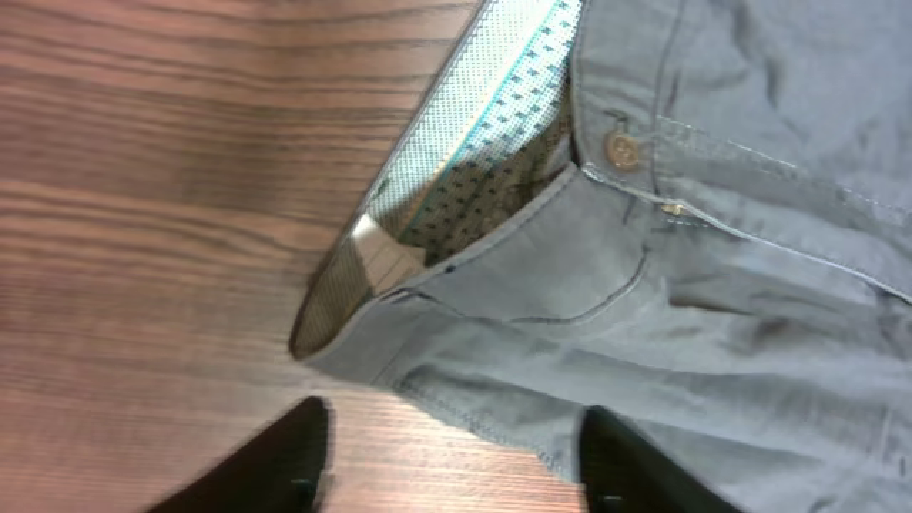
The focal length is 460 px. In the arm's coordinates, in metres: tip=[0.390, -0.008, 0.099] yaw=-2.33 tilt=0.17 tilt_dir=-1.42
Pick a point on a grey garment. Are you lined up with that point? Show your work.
Grey garment: at (714, 319)
Spot straight below the gripper: (430, 264)
Error right in the picture ≈ 0.113 m
Error up in the picture ≈ -0.019 m
Picture right, in the arm's axes = (cos(yaw), sin(yaw)) = (cos(-2.33), sin(-2.33)) = (-0.688, -0.725)
Picture up, in the arm's axes = (-sin(yaw), cos(yaw)) = (0.725, -0.688)
Move = error right * picture right + error up * picture up = 0.113 * (-0.688, -0.725) + (-0.019) * (0.725, -0.688) = (-0.092, -0.069) m
Goal = tip + move = (0.390, -0.008) + (-0.092, -0.069) = (0.298, -0.077) m
Length of the move = sqrt((-0.092)^2 + (-0.069)^2) = 0.115 m
Lined up (within 0.02 m)? 0.115 >= 0.02, so no
